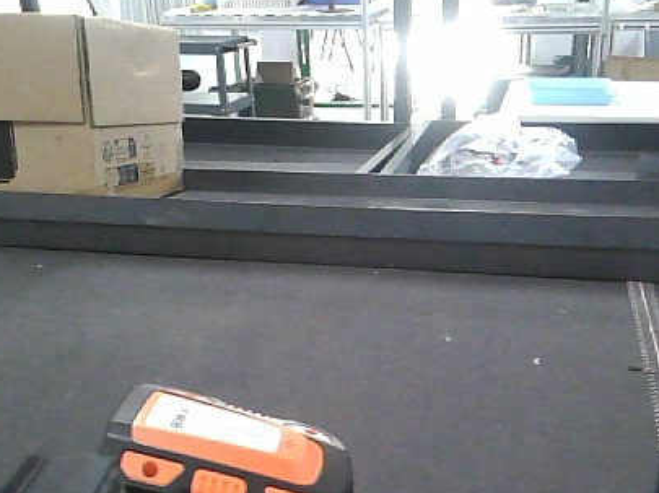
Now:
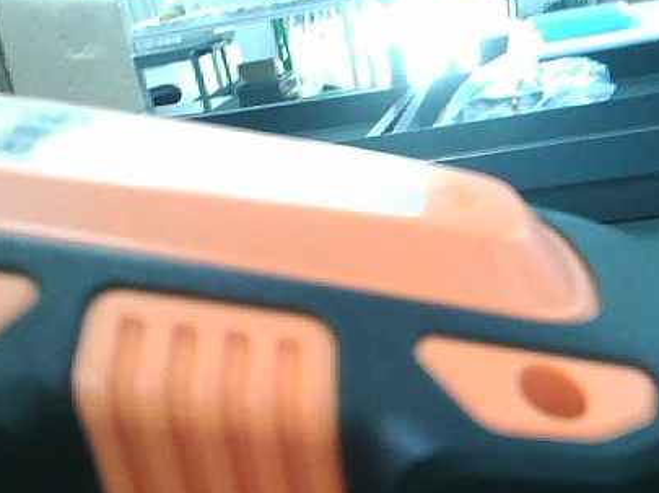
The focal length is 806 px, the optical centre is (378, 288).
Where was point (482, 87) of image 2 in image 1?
[469, 139]
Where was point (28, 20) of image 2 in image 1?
[109, 44]
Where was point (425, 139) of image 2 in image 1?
[404, 185]
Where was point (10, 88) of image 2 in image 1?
[89, 95]
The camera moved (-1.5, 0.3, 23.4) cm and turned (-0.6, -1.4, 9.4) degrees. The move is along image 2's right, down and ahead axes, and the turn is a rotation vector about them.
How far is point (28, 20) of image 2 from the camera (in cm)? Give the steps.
In image 1: (109, 44)
Lens distortion: small
Without the rotation = (109, 44) rotated by (0.6, 1.4, -9.4) degrees = (93, 82)
Shift in x = 93 - 28 = 65 px
Pixels from centre = 93 - 378 = -285 px
Depth = (focal length * move right - pixels from centre * move ahead) / shift = (806 * (-1.5) - (-285) * 23.4) / 65 = (-1209 - (-6669)) / 65 = 5460 / 65 = 84.0 cm
